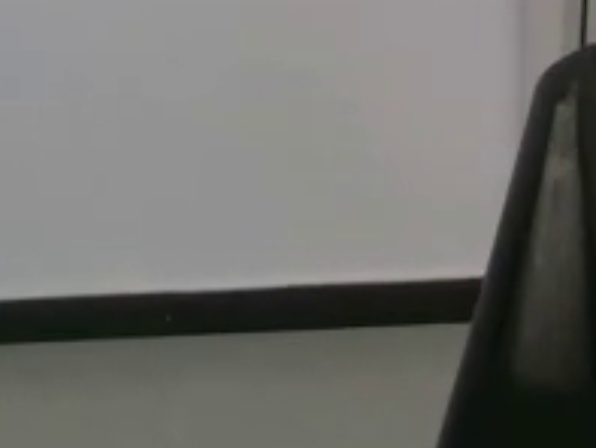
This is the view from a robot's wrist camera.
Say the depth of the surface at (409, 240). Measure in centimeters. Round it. 89 cm
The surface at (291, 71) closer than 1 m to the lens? yep
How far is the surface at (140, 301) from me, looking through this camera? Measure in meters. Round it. 0.96 m
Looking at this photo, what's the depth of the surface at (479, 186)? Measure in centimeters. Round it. 83 cm
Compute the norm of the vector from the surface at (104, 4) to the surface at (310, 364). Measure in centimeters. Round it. 39 cm
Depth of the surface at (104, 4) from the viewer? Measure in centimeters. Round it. 74 cm
